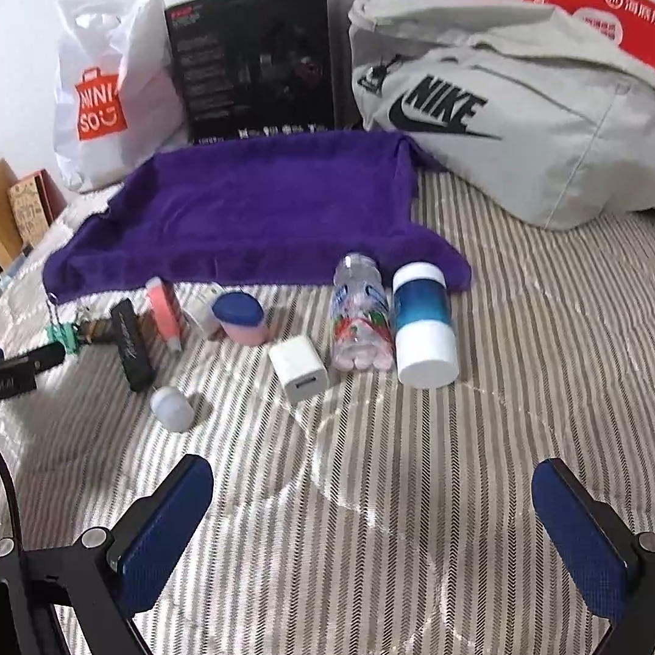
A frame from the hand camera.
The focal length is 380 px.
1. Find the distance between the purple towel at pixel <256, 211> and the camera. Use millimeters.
The purple towel at pixel <256, 211> sits 336 mm from the camera.
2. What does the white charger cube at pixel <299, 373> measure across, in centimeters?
Measured across, the white charger cube at pixel <299, 373> comes to 2.7 cm.
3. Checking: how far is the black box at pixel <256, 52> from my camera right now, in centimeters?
In this image, the depth of the black box at pixel <256, 52> is roughly 33.2 cm.
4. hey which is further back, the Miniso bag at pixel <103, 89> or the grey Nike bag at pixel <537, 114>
Of the Miniso bag at pixel <103, 89> and the grey Nike bag at pixel <537, 114>, the more distant from the viewpoint is the Miniso bag.
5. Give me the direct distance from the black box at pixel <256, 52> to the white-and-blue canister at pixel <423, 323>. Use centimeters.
The distance separating the black box at pixel <256, 52> and the white-and-blue canister at pixel <423, 323> is roughly 40.4 cm.
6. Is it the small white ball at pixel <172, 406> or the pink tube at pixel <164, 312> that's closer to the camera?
The small white ball at pixel <172, 406> and the pink tube at pixel <164, 312> differ in depth, and the closer of them is the small white ball.
